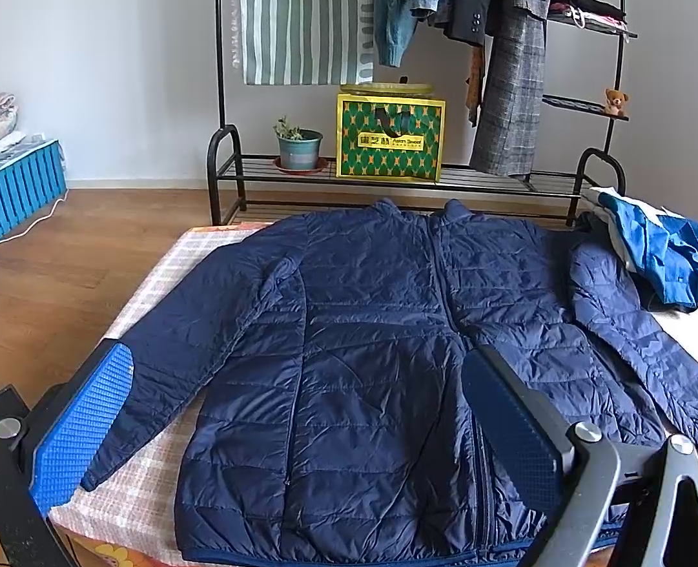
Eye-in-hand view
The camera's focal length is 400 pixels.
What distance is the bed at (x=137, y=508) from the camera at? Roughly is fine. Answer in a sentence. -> I'd say 0.3 m.
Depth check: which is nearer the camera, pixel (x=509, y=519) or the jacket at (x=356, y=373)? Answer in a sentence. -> Pixel (x=509, y=519) is nearer the lens.
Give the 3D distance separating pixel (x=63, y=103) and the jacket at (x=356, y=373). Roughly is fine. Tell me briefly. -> Roughly 2.1 m.
